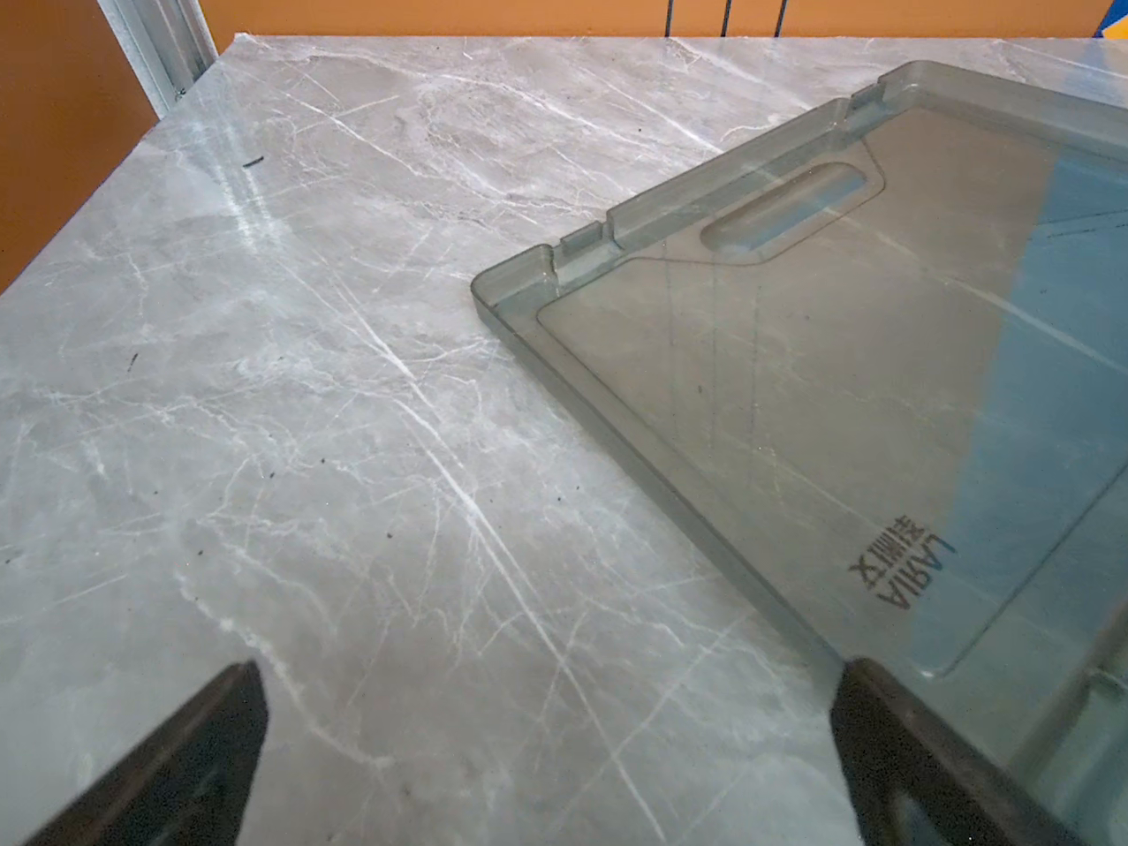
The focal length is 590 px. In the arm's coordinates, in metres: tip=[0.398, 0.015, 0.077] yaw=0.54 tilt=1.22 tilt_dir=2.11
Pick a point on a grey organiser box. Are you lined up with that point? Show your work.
Grey organiser box: pixel (947, 347)
Going straight down, the gripper lands at: (551, 786)
Gap right in the picture ≈ 0.149 m
Gap up in the picture ≈ 0.125 m
Picture right, in the arm's axes = (cos(yaw), sin(yaw)) = (cos(0.54), sin(0.54)) = (0.858, 0.514)
Picture up, in the arm's axes = (-sin(yaw), cos(yaw)) = (-0.514, 0.858)
Move = gap right × picture right + gap up × picture up = 0.149 × (0.858, 0.514) + 0.125 × (-0.514, 0.858) = (0.064, 0.184) m
Goal = tip + move = (0.398, 0.015) + (0.064, 0.184) = (0.462, 0.199) m
Distance to move = √(0.064² + 0.184²) = 0.195 m
Lined up (within 0.02 m)? 0.195 ≥ 0.02, so no
